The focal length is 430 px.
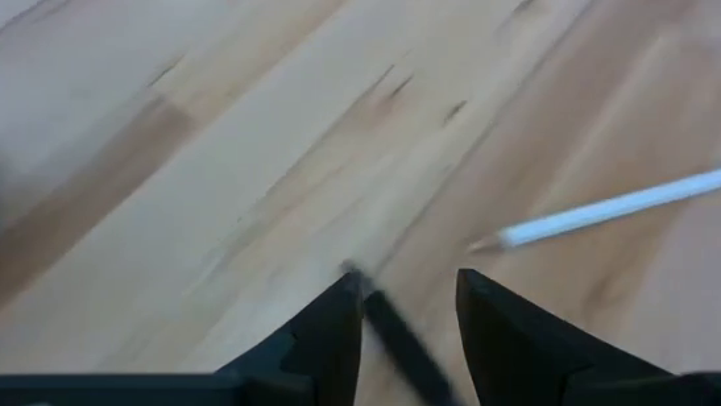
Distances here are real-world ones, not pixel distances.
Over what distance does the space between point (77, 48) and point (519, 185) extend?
0.221 m

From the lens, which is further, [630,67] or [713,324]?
[630,67]

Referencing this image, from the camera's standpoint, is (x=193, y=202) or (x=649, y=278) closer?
(x=649, y=278)

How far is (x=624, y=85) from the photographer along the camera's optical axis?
0.610 ft

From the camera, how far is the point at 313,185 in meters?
0.174

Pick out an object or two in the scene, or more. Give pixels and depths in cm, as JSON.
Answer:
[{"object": "slim black pen", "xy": [402, 356], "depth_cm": 13.6}, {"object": "white pencil", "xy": [639, 201], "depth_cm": 15.8}]

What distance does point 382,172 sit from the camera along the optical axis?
0.174m

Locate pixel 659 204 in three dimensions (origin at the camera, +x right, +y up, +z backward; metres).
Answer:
(0.115, -0.001, -0.161)

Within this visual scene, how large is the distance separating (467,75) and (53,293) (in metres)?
0.190

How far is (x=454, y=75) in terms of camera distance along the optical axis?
194 mm

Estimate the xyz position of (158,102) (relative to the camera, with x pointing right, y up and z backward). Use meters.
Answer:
(-0.092, 0.046, -0.197)

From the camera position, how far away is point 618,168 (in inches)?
6.64

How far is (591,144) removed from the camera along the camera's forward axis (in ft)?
0.572

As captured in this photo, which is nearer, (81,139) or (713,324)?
(713,324)

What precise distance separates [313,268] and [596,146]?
12.5 centimetres

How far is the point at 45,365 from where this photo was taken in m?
0.148

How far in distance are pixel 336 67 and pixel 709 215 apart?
164mm

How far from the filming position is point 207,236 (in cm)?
16.6
